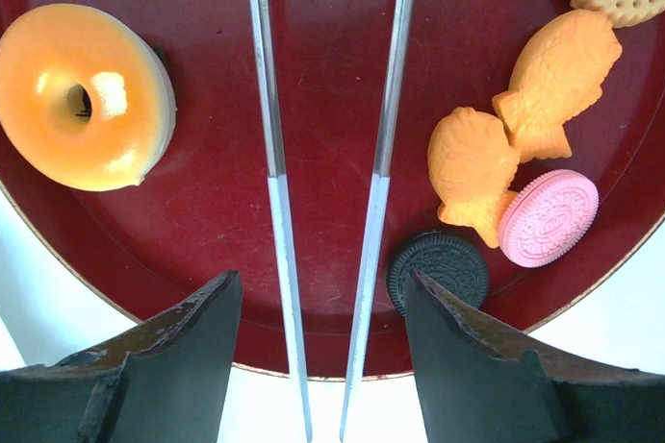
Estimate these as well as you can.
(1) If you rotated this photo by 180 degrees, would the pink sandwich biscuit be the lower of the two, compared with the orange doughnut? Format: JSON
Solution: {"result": "no"}
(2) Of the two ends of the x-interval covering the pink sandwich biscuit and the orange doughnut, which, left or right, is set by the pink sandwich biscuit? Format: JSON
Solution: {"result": "right"}
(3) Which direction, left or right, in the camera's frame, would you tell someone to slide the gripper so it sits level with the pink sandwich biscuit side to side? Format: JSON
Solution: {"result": "right"}
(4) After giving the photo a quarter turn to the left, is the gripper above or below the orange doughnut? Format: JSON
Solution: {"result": "above"}
